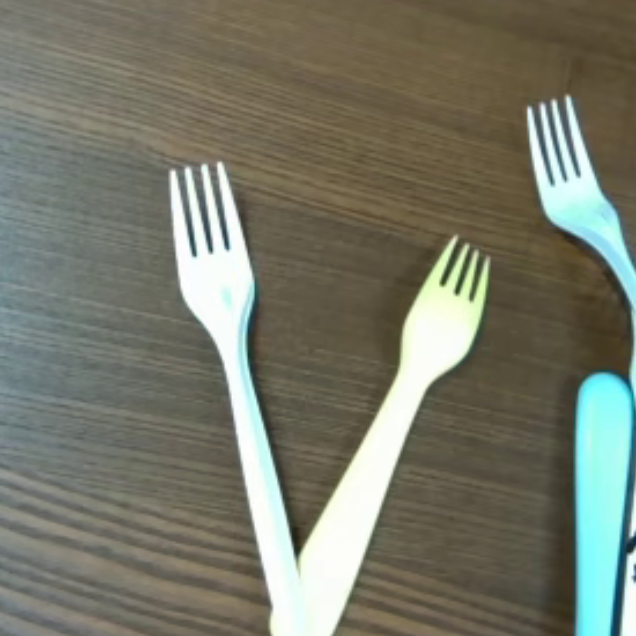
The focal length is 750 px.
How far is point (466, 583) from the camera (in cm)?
26.4
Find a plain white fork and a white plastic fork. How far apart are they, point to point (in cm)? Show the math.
Plain white fork: at (216, 274), depth: about 27.4 cm
White plastic fork: at (574, 204), depth: about 30.0 cm
Offset across the image: about 14.3 cm
Depth offset = 30.0 - 27.4 = 2.6 cm
Straight-line distance = sqrt(offset across the image^2 + depth offset^2) = sqrt(14.3^2 + 2.6^2) = 14.5 cm
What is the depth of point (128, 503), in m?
0.26
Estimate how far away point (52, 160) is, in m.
0.28
